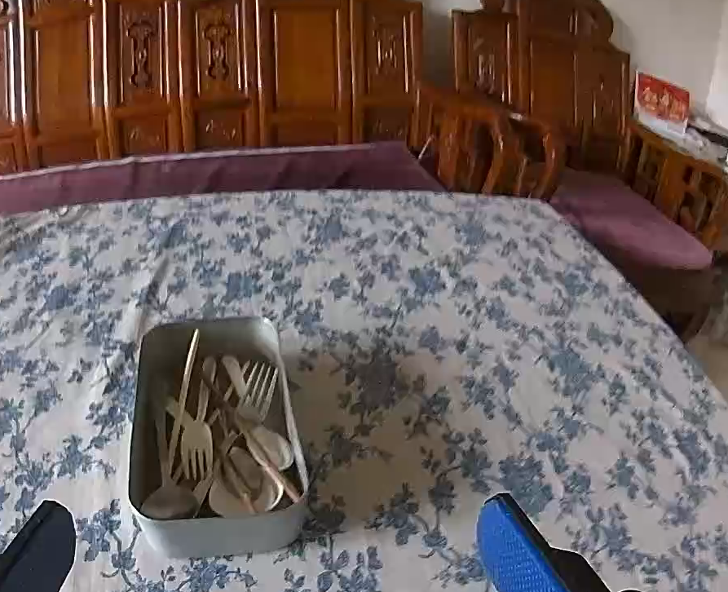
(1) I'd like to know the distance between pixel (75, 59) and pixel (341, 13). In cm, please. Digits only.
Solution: 76.4
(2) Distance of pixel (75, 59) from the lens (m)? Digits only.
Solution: 1.148
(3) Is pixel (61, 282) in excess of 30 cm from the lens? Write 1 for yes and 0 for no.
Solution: 1
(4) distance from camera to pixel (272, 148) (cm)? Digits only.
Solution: 137.5
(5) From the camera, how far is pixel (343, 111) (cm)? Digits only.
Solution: 138.4
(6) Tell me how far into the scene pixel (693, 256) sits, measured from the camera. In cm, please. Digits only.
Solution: 113.0
